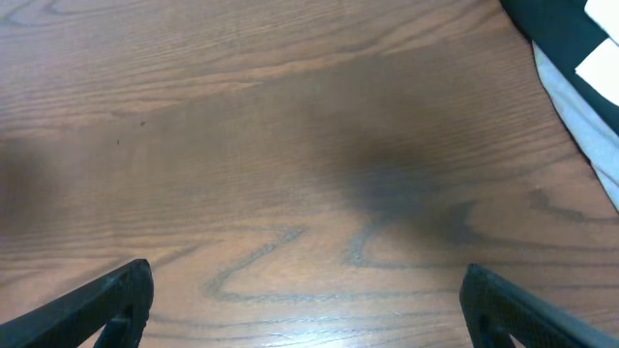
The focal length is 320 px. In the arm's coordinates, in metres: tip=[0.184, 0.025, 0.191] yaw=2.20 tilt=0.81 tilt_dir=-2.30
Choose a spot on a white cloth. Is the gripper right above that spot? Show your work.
White cloth: at (596, 138)
Spot straight below the gripper: (355, 288)
Offset right in the image ≈ 0.211 m
Offset up in the image ≈ 0.121 m
Image right, in the arm's axes = (cos(yaw), sin(yaw)) = (cos(2.20), sin(2.20)) = (-0.589, 0.808)
Image up, in the arm's axes = (-sin(yaw), cos(yaw)) = (-0.808, -0.589)
Move = offset right × image right + offset up × image up = 0.211 × (-0.589, 0.808) + 0.121 × (-0.808, -0.589) = (-0.222, 0.099) m
Goal = tip + move = (0.184, 0.025) + (-0.222, 0.099) = (-0.038, 0.124) m
Length of the move = √((-0.222)² + 0.099²) = 0.243 m
Lined up (within 0.02 m)? 0.243 ≥ 0.02, so no
